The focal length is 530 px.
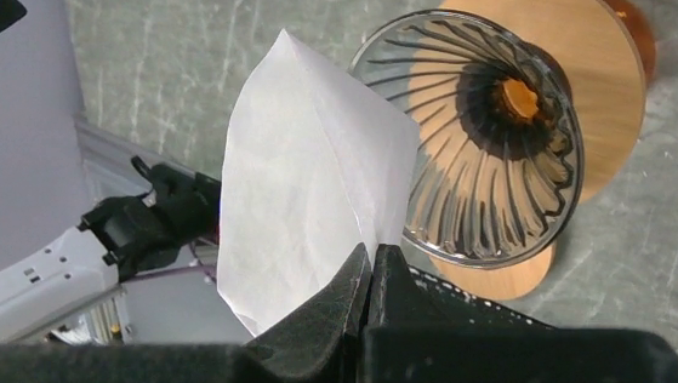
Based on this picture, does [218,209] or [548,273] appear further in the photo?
[218,209]

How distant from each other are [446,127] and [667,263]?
0.729ft

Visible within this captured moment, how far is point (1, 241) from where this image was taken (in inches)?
32.34

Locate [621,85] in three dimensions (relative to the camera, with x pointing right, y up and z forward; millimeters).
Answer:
(123, 46, 216)

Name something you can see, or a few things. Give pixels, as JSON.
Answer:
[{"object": "white paper coffee filter", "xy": [301, 175]}, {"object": "ribbed dark glass dripper", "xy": [495, 152]}]

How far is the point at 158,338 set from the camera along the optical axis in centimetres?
96.3

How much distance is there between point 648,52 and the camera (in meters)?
0.320

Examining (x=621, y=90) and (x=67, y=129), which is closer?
(x=621, y=90)

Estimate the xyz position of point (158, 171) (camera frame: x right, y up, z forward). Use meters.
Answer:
(-0.240, 0.027, 0.740)

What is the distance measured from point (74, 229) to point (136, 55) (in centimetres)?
23.9

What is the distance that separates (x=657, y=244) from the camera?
362mm

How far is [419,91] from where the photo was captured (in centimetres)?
27.3

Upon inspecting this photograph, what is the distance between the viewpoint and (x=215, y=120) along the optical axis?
641mm

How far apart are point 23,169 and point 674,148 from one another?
2.735ft

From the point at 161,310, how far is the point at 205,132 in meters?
0.392

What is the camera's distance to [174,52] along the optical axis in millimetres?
643

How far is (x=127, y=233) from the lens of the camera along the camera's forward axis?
1.961 feet

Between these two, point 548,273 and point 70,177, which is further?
point 70,177
